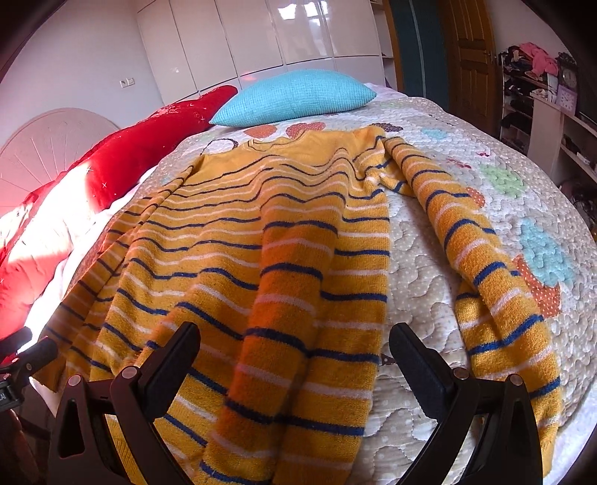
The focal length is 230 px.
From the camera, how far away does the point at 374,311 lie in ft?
0.438

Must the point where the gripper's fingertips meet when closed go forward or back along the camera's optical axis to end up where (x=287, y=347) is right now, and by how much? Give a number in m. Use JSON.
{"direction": "back", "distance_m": 0.021}

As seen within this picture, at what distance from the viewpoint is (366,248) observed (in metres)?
0.172

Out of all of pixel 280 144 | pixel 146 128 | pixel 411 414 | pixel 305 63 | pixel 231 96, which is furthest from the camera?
pixel 305 63

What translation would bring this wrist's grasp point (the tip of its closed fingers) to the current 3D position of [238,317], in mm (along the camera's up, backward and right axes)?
(-5, -23, -40)

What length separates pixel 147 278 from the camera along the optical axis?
20.3 centimetres

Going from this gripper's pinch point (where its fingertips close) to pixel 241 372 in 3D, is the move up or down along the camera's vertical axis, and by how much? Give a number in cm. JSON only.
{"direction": "down", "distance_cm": 2.2}

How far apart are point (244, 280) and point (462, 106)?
3.163m

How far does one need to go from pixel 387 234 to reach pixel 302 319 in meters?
0.109

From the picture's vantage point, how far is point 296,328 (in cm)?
11.4

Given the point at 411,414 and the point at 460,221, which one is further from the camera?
the point at 460,221

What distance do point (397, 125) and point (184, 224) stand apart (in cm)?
43.0

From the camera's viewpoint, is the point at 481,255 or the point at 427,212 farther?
the point at 427,212

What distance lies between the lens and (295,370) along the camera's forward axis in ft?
0.349

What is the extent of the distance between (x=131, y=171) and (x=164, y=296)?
56.5cm

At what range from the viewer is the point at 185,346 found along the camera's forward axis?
0.295 feet

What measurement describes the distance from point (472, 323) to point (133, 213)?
0.463m

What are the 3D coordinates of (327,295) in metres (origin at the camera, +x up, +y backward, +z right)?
(-0.026, -0.151, 0.022)

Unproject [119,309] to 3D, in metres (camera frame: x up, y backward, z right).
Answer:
(-0.050, -0.167, -0.167)

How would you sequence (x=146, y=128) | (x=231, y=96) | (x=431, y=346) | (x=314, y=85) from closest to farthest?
(x=431, y=346), (x=314, y=85), (x=146, y=128), (x=231, y=96)

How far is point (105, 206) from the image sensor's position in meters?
0.463

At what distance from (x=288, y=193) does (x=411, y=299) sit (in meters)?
0.136

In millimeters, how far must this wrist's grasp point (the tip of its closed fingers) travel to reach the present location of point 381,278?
65

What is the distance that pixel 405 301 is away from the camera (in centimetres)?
14.2

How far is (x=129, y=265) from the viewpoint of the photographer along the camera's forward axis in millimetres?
200

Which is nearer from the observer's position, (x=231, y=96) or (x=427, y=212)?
(x=427, y=212)

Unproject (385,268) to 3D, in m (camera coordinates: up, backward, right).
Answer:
(-0.008, -0.155, 0.065)
